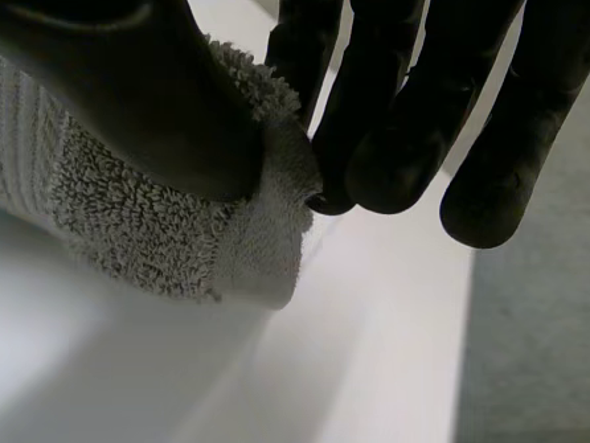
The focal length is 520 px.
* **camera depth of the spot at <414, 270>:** 40.9 cm
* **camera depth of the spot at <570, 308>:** 65.5 cm
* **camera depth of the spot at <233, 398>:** 22.9 cm
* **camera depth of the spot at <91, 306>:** 21.5 cm
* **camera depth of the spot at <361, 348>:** 30.4 cm
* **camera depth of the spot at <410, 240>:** 44.0 cm
